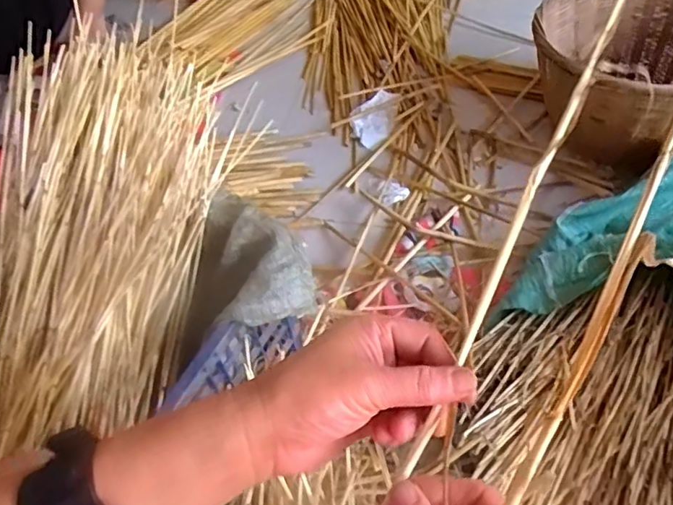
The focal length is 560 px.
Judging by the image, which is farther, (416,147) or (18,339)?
(416,147)

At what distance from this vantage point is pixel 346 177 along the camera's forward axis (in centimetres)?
115.1

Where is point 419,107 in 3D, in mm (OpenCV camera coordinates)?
(190, -330, 1244)

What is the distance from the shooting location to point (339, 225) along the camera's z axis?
1078 millimetres

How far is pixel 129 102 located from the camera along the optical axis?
714 mm

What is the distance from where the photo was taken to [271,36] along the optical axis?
151.1 cm

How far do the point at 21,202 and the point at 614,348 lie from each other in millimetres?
775

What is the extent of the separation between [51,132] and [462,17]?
1.19 m

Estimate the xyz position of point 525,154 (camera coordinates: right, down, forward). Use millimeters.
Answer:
(406, -210, 1159)

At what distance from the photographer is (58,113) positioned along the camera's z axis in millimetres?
704

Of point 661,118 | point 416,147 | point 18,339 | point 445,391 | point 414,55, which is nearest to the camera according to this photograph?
point 445,391

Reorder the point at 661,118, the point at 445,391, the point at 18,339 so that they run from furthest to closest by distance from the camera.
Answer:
1. the point at 661,118
2. the point at 18,339
3. the point at 445,391

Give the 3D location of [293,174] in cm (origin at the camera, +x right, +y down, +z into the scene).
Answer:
(-8.4, -16.1, 115.0)

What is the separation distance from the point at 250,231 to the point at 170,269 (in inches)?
4.10

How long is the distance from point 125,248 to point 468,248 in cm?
58.0

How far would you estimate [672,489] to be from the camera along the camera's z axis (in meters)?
0.64

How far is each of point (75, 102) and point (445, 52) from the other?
989mm

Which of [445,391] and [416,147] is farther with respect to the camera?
[416,147]

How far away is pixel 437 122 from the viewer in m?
1.23

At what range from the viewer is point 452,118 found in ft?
3.98

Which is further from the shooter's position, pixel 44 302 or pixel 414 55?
pixel 414 55

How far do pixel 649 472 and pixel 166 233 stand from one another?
2.108 ft

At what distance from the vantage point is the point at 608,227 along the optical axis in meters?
0.89
